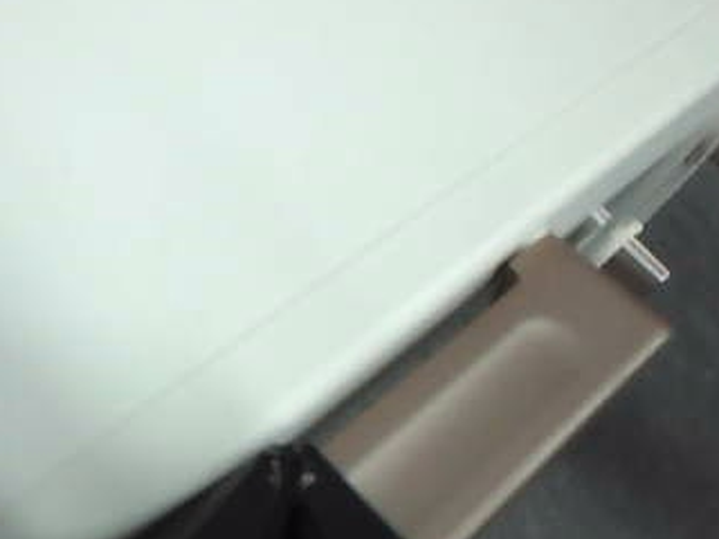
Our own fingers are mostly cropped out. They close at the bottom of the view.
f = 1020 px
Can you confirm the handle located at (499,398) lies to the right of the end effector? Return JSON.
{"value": true}
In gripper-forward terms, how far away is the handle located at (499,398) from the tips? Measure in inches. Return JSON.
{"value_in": 1.4}
